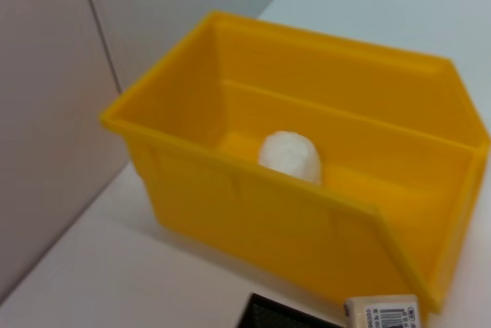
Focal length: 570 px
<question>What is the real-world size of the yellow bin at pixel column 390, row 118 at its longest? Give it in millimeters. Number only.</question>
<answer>246</answer>
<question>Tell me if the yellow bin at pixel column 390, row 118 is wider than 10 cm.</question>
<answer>Yes</answer>
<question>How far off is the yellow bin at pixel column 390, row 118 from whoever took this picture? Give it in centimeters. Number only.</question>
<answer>41</answer>
